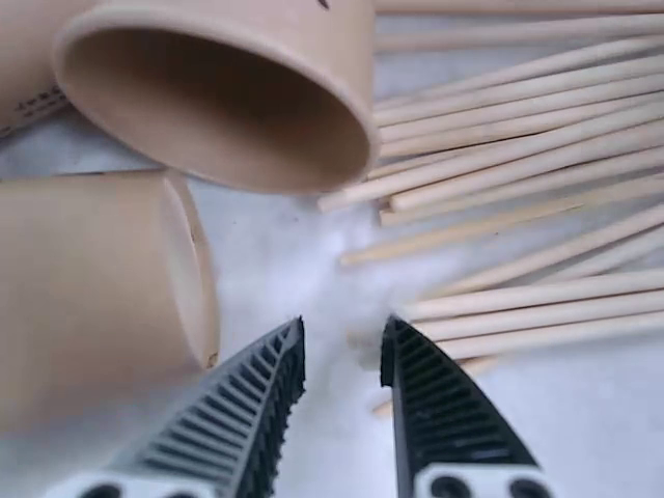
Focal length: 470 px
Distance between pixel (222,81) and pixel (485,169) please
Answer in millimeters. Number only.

85

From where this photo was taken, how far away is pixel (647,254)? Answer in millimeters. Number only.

135

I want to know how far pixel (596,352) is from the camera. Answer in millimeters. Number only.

133

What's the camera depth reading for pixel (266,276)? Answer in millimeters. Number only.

143

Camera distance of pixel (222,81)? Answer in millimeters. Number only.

146

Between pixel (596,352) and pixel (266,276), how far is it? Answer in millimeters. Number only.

97

